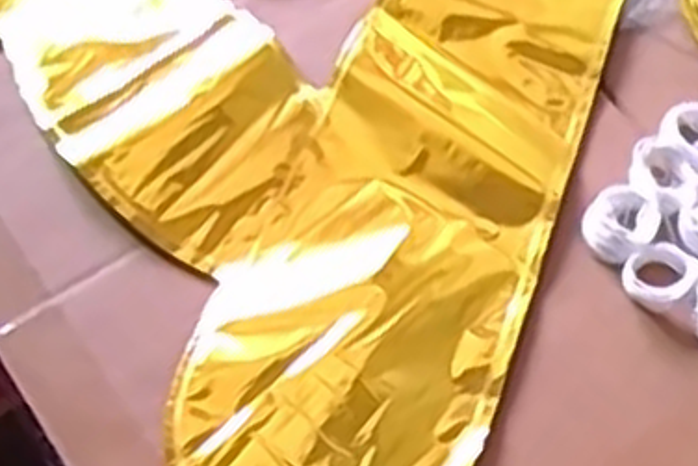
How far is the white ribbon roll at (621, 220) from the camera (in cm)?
45.1
